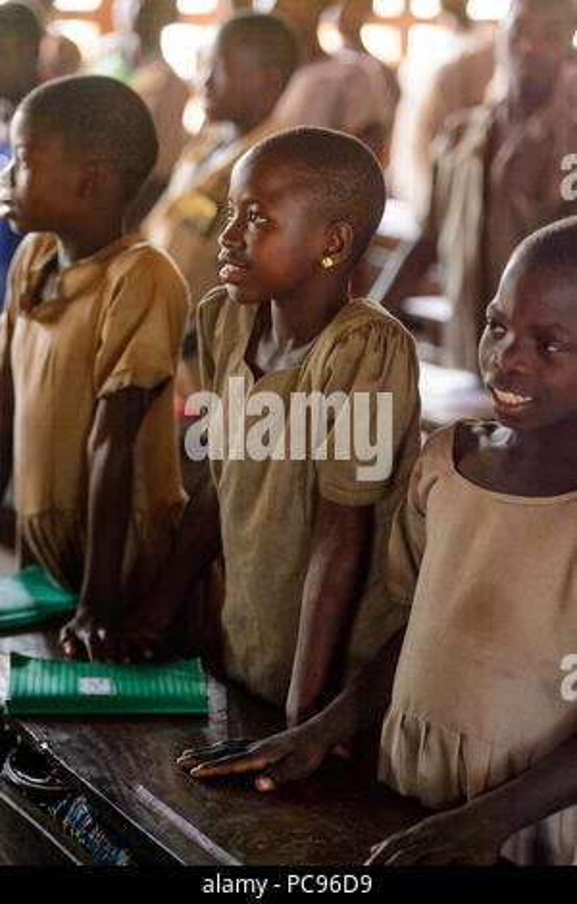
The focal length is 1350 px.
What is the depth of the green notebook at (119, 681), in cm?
168.7
